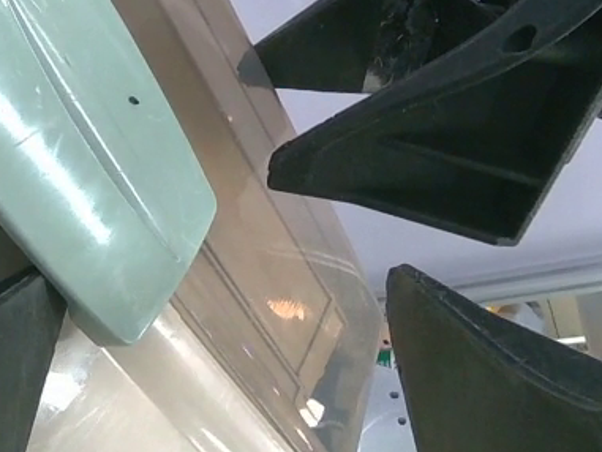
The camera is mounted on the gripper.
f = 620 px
Of the spot at pixel [67, 359] and the spot at pixel [70, 226], is the latter farther from the camera?
no
Can the camera see the green latch right now?
yes
